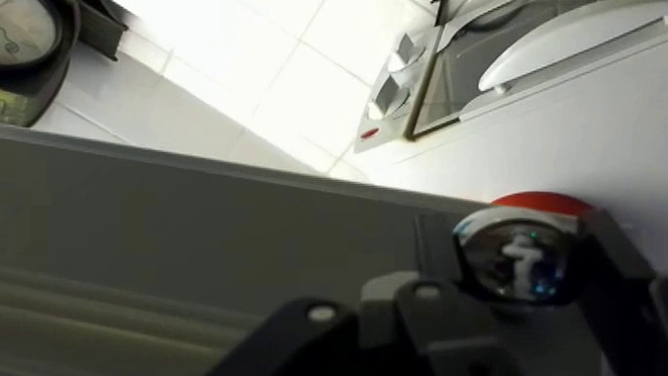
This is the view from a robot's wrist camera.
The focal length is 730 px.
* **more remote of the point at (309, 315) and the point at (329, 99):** the point at (329, 99)
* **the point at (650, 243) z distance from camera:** 55.9 cm
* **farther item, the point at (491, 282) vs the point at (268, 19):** the point at (268, 19)
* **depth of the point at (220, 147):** 84.7 cm
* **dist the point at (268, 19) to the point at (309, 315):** 68.6 cm
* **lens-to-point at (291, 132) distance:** 87.3 cm
